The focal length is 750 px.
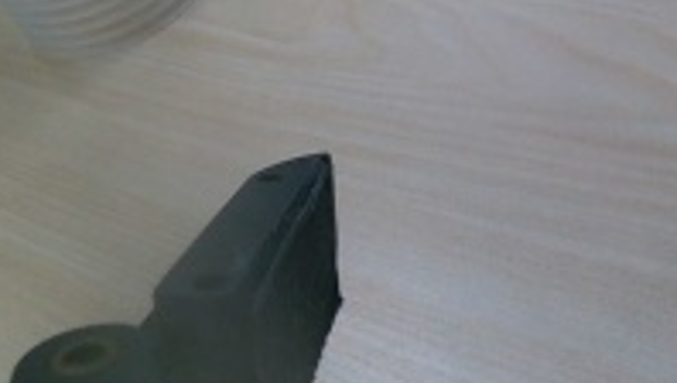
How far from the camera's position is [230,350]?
0.247ft

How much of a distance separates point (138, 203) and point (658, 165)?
13.9 centimetres

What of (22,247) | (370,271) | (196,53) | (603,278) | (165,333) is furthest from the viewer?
(196,53)

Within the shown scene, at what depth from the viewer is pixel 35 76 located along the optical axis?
0.27m

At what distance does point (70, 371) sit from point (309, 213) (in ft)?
0.11

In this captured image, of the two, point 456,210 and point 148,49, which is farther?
point 148,49

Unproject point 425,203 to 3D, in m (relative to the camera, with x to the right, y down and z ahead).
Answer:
(0.022, 0.003, 0.187)

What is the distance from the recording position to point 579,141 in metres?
0.18

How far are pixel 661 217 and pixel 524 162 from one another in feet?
0.12

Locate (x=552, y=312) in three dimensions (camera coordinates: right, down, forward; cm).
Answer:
(4.7, 2.7, 15.8)

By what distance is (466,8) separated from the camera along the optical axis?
225mm

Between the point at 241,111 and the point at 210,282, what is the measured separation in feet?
0.51

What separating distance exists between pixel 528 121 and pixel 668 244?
5.1 cm

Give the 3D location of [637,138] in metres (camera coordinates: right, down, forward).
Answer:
(0.075, -0.013, 0.177)

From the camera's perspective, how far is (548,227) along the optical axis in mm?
171

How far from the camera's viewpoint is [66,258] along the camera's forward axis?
21.4 centimetres

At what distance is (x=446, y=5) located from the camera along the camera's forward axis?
0.23 m

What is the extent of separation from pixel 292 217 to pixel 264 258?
0.034 feet

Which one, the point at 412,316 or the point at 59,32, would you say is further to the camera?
the point at 59,32

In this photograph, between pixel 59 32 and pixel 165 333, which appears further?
pixel 59 32

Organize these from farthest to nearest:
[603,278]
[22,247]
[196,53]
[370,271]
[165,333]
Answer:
1. [196,53]
2. [22,247]
3. [370,271]
4. [603,278]
5. [165,333]

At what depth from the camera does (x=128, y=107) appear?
0.803ft

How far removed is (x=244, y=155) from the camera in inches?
8.52
